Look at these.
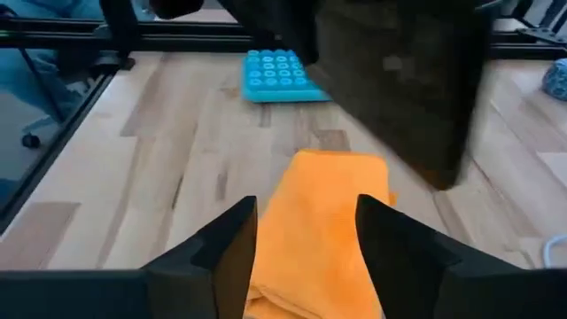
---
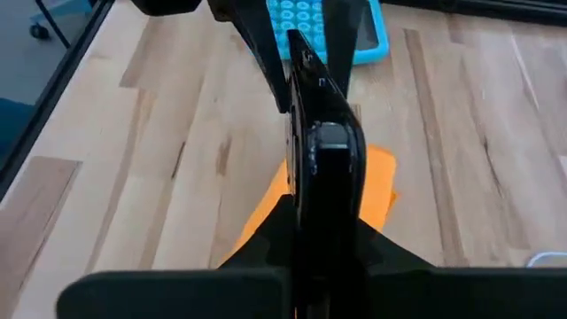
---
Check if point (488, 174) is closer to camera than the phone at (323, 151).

no

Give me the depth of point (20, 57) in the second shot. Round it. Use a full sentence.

The depth of point (20, 57) in the second shot is 133 centimetres.

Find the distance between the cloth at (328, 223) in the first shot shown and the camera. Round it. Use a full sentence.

Measured from the camera, the cloth at (328, 223) in the first shot shown is 24 centimetres away.

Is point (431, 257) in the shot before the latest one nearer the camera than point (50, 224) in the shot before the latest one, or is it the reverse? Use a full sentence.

For point (431, 257) in the shot before the latest one versus point (50, 224) in the shot before the latest one, closer to the camera is point (431, 257) in the shot before the latest one.

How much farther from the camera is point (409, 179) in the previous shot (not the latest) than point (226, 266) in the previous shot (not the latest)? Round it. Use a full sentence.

Behind point (226, 266) in the previous shot (not the latest), at a greater camera distance, sits point (409, 179) in the previous shot (not the latest), by 24 centimetres.

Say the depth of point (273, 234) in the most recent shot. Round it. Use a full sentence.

The z-distance from the camera to point (273, 234) in the most recent shot is 7 centimetres.

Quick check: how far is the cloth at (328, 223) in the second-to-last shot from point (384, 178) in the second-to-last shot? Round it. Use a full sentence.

A straight line from the cloth at (328, 223) in the second-to-last shot to point (384, 178) in the second-to-last shot would be 7 centimetres long.

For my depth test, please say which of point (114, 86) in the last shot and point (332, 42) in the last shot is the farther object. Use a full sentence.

As for point (114, 86) in the last shot and point (332, 42) in the last shot, the farther away is point (114, 86) in the last shot.

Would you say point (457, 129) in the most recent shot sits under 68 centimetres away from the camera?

yes

